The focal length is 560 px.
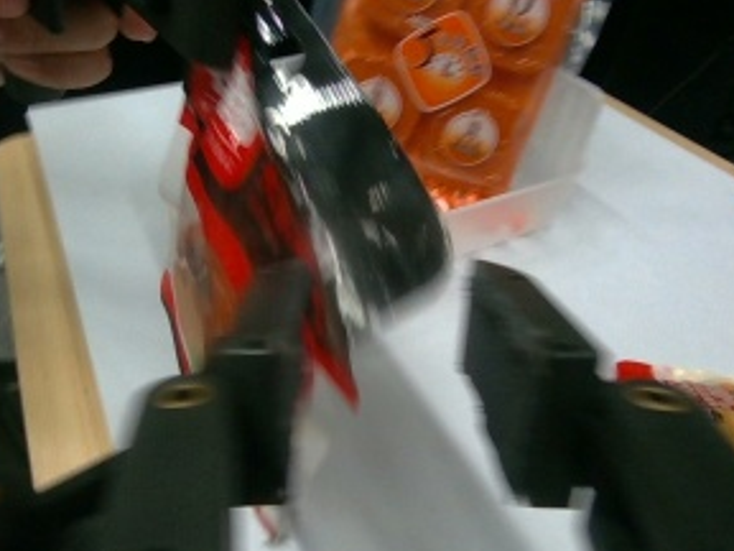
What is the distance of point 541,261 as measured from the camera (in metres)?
0.378

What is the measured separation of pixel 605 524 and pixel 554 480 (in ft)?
0.046

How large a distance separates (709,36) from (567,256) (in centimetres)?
137.8

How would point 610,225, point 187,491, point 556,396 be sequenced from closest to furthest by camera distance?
point 187,491 → point 556,396 → point 610,225

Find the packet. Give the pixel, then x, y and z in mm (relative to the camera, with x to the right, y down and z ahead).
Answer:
(230, 169), at (-37, -28, 147)

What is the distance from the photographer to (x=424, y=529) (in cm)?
24.2

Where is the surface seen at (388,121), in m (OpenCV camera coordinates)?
(0.014, -0.104, 0.376)

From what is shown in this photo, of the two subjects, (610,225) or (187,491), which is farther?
(610,225)

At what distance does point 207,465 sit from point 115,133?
0.468 m

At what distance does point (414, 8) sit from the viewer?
0.354 metres

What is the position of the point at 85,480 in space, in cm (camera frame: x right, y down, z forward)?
(-3.3, 2.4, 6.3)

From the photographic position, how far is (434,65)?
1.192ft

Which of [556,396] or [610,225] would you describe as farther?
[610,225]

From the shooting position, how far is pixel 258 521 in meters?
0.237

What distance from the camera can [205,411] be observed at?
0.217 ft

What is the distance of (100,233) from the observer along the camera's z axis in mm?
366

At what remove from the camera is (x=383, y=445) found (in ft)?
0.882

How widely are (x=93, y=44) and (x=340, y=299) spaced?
0.142 meters
